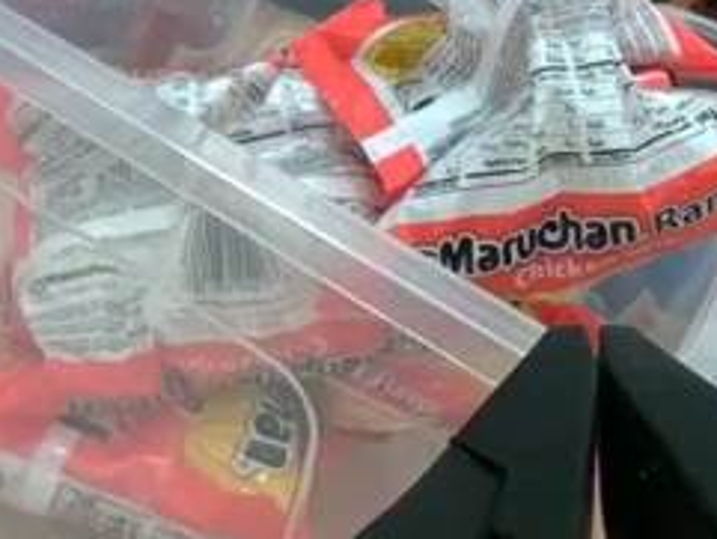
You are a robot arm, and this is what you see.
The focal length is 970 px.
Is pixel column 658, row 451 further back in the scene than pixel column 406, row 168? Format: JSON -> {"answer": false}
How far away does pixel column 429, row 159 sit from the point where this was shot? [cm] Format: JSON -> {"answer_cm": 24.5}
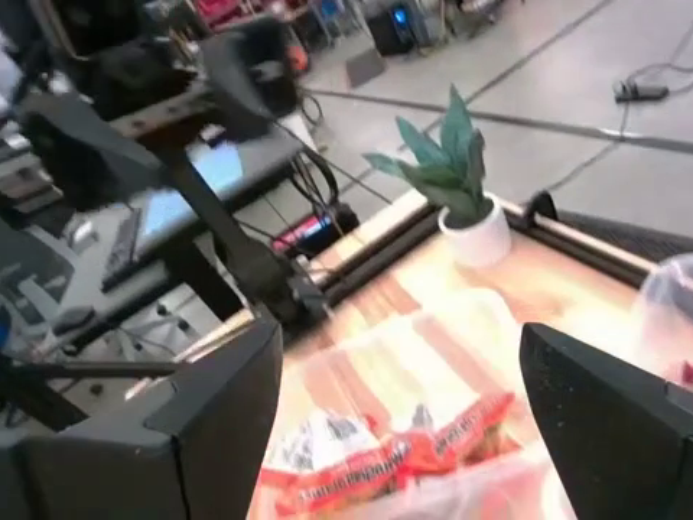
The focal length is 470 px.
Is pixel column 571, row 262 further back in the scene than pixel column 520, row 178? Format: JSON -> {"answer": false}
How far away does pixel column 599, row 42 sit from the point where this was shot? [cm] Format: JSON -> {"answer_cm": 324.5}
